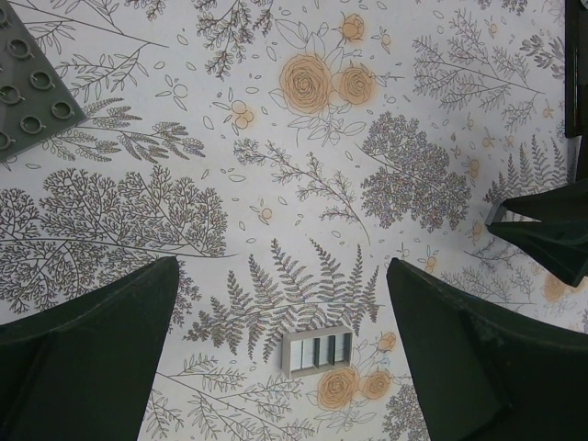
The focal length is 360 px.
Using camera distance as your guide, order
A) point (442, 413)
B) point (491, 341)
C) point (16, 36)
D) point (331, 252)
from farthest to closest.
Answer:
point (331, 252) > point (16, 36) > point (442, 413) > point (491, 341)

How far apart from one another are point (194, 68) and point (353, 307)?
209 millimetres

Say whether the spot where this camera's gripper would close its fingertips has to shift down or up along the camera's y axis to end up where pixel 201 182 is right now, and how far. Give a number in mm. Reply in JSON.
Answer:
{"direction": "up", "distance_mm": 44}

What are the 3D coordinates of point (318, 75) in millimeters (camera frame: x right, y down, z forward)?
(22, -103, 250)

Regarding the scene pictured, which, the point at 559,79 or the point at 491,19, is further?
the point at 559,79

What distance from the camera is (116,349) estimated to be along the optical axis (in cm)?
9.6

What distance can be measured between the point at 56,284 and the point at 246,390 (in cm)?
14.6

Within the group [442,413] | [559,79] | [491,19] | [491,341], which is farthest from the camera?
[559,79]

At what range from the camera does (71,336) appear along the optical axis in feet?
0.250

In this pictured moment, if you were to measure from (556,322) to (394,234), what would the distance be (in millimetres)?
274

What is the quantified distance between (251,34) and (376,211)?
0.513ft

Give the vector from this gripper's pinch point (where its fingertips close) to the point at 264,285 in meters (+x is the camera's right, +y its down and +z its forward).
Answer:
(-0.015, 0.026, 0.107)

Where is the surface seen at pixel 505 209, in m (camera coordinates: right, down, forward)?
(0.213, -0.014, 0.348)

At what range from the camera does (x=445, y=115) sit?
0.301 meters

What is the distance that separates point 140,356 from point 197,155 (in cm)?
14.1

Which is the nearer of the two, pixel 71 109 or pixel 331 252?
pixel 71 109

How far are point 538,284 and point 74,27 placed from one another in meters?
0.469

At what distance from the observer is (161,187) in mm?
219

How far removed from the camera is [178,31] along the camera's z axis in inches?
8.27

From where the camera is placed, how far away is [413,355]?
122 mm

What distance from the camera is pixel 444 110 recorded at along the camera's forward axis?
300 millimetres

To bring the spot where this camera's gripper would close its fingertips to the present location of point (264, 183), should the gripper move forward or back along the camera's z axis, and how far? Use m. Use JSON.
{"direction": "forward", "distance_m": 0.096}

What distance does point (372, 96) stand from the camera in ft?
0.885

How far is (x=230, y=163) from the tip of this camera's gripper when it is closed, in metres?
0.108

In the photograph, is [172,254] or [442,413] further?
[172,254]

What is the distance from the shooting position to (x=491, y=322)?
0.082 meters

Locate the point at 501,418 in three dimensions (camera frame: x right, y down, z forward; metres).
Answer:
(0.044, 0.040, 0.073)
